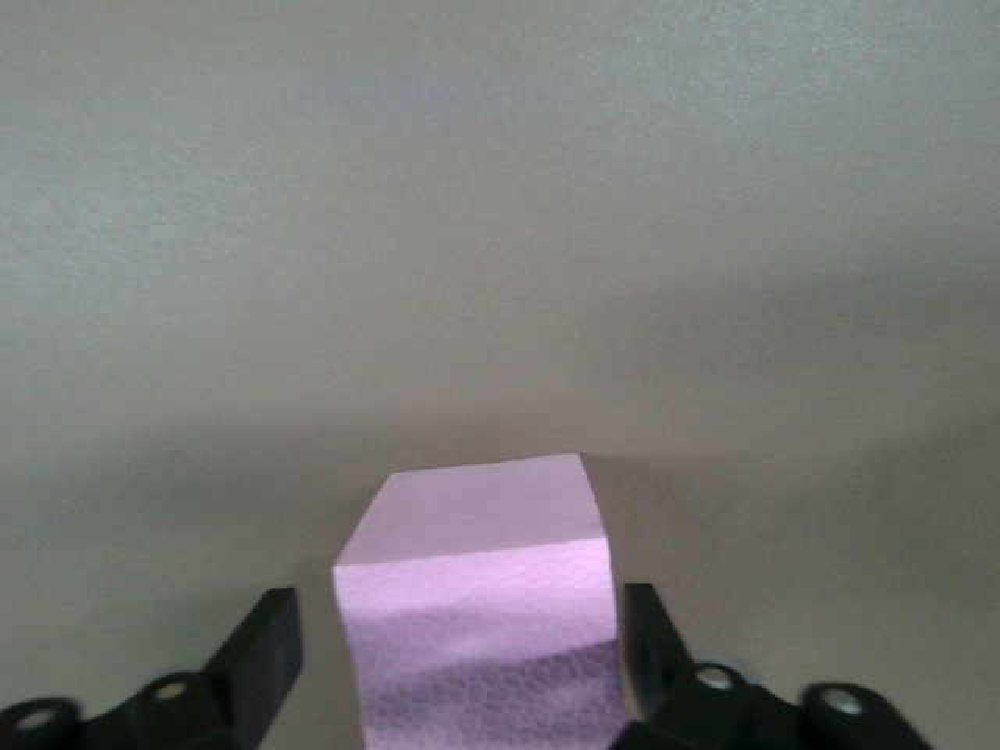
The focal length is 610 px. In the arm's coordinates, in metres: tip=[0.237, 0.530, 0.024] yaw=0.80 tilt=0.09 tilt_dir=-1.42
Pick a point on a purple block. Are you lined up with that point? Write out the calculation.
Purple block: at (474, 585)
Going straight down, the gripper lands at: (464, 597)
Offset right in the image ~ 0.007 m
Offset up in the image ~ 0.025 m
Image right, in the arm's axes = (cos(yaw), sin(yaw)) = (cos(0.80), sin(0.80)) = (0.697, 0.717)
Image up, in the arm's axes = (-sin(yaw), cos(yaw)) = (-0.717, 0.697)
Move = offset right * image right + offset up * image up = 0.007 * (0.697, 0.717) + 0.025 * (-0.717, 0.697) = (-0.013, 0.022) m
Goal = tip + move = (0.237, 0.530) + (-0.013, 0.022) = (0.224, 0.552) m
Distance to move = sqrt((-0.013)**2 + 0.022**2) = 0.026 m
Lined up (within 0.02 m)? 0.026 >= 0.02, so no
